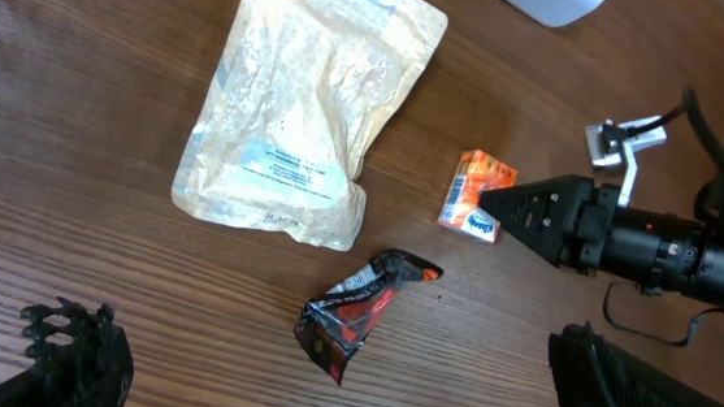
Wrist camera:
1. If I drew a straight line from point (x=233, y=210) to point (x=297, y=241), how long would it be?
(A) 9.0 cm (B) 6.2 cm
B
2. What distance is point (x=297, y=241) from the camera at?
(A) 8.3 cm (B) 34.7 cm (C) 13.3 cm (D) 21.5 cm
B
3. What distance separates point (x=555, y=239) from the camera?
(A) 18.2 cm (B) 10.2 cm (C) 32.3 cm
C
